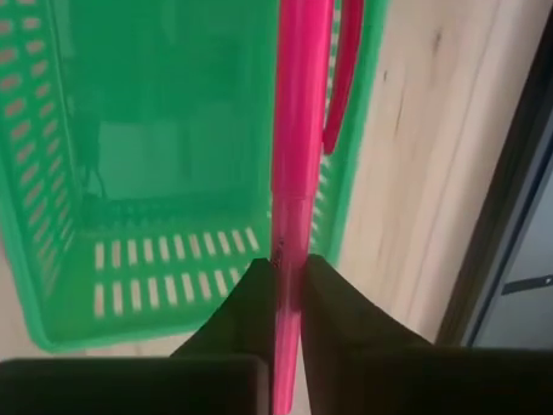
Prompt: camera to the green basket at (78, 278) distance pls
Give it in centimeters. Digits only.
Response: 14.9

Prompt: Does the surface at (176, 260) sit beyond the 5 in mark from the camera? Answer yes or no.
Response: Yes.

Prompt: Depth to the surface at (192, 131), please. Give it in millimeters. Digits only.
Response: 173

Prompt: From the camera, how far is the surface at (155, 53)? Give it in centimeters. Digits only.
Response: 15.2

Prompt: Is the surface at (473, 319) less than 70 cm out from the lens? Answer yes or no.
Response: Yes.

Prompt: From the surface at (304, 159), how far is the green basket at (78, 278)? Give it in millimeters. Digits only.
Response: 111

